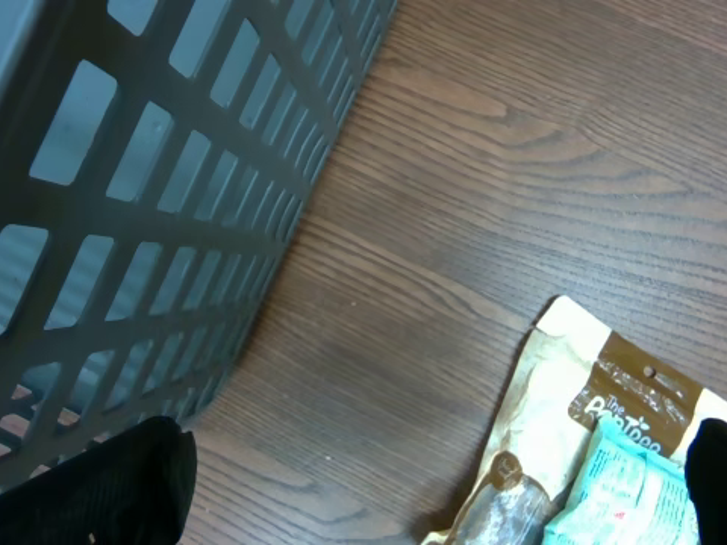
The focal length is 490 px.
The distance separating the grey basket @ (126, 345) from the fingertips is 131 mm.
